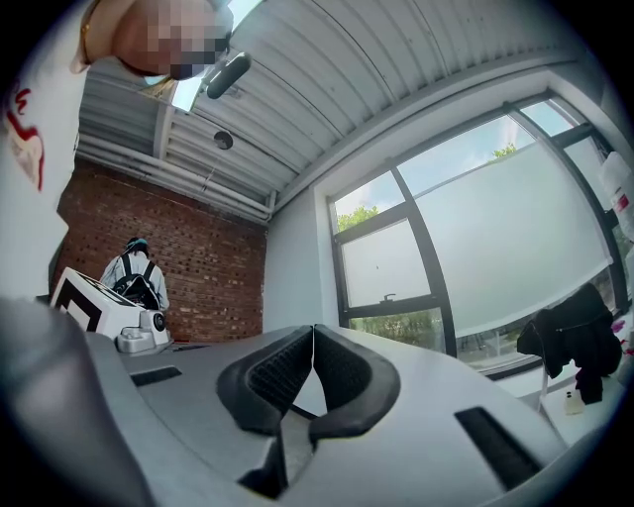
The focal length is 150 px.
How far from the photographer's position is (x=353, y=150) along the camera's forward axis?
148.1 centimetres

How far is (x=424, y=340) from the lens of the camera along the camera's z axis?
0.922 meters

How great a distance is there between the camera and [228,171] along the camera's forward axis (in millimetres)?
1717

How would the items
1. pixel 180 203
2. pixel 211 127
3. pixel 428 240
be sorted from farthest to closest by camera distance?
pixel 180 203 > pixel 211 127 > pixel 428 240

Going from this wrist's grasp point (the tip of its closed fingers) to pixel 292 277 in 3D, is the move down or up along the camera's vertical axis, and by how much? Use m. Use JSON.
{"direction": "down", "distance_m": 0.274}

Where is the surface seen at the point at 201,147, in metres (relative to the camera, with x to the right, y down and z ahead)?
(-1.363, -1.204, 1.290)

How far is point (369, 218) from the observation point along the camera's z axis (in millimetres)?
1483

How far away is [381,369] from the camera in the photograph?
0.051 meters

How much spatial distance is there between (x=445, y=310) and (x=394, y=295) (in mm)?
423

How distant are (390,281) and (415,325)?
1.391 ft

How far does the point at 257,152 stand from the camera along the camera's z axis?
1.595 metres

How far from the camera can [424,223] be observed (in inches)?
42.20

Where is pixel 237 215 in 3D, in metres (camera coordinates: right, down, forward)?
(-1.222, -0.514, 2.099)

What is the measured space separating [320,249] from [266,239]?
1.242 m

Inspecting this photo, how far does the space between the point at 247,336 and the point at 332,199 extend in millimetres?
2138

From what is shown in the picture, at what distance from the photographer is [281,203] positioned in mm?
2210

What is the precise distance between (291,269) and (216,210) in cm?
139.6

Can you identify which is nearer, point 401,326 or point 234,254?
point 401,326

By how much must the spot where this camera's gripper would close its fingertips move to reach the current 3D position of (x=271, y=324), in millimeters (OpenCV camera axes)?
(-553, 884, 1587)

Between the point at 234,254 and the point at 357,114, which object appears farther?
the point at 234,254

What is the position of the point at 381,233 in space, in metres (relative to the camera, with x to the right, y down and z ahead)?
(0.642, -0.156, 1.405)

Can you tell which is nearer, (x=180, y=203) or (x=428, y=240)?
(x=428, y=240)

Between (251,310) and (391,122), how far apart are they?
275.4 cm

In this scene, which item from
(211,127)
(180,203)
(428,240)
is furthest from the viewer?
(180,203)

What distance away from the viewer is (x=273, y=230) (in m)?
2.314

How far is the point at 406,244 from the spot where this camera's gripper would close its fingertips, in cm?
136.4

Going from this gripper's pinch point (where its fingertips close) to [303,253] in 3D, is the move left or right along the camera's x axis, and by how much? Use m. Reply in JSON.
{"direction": "left", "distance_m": 0.141}
